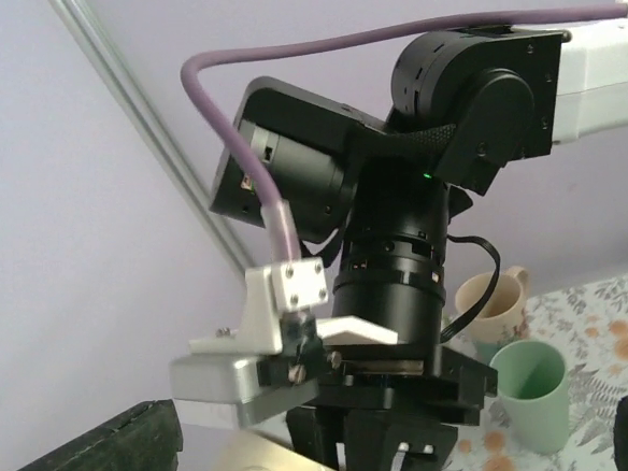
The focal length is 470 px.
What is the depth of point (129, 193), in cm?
63.5
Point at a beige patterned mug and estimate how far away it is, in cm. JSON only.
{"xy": [498, 327], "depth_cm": 60.3}
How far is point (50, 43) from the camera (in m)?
0.571
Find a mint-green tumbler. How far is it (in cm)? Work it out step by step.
Position in the image: (532, 376)
Endpoints: (521, 340), (551, 453)
Size in pixels = sqrt((551 - 521)^2 + (453 - 340)^2) = 117 px
Physical size ≈ 14.5 cm
Distance from the camera = focal length * physical size / size in pixels = 470 * 14.5 / 117 = 58.2 cm
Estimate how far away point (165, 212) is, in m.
0.695
